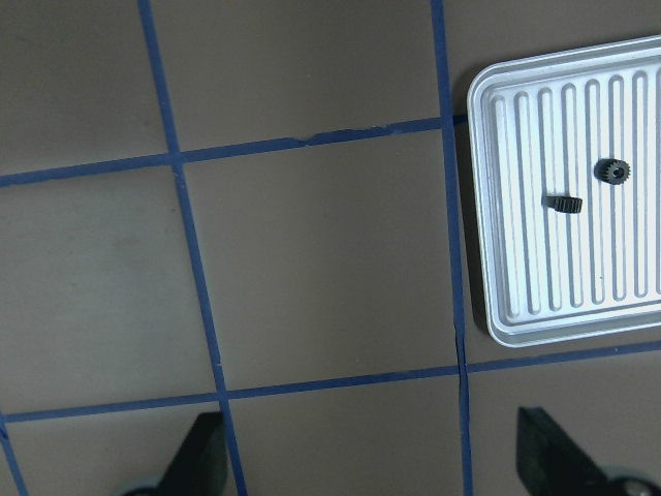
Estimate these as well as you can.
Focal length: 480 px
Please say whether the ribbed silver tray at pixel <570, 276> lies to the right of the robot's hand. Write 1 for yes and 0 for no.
1
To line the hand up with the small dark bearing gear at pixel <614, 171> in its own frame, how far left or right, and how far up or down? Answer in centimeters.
It's 23.3 cm to the right and 9.6 cm up in the gripper's frame.
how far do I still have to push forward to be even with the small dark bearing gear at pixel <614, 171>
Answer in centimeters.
Approx. 27.2 cm.
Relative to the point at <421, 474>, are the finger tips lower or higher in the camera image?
In the camera image, the finger tips appear higher than the point at <421, 474>.
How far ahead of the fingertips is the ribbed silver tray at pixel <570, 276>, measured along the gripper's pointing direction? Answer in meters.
The ribbed silver tray at pixel <570, 276>: 0.292 m.
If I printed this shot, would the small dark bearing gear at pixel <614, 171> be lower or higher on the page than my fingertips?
The small dark bearing gear at pixel <614, 171> is higher in the shot.
